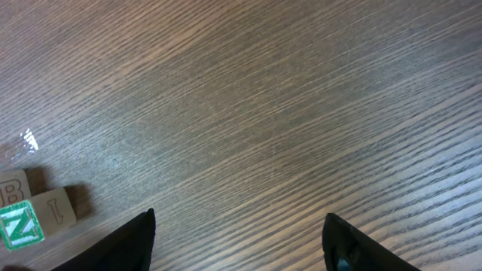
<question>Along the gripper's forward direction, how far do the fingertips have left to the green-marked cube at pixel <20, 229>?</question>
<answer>0.049m.</answer>
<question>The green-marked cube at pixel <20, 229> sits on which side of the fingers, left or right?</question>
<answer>My answer: left.</answer>
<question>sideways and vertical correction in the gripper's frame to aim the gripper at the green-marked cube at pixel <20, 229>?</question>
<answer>It's 0.146m left and 0.054m down.</answer>
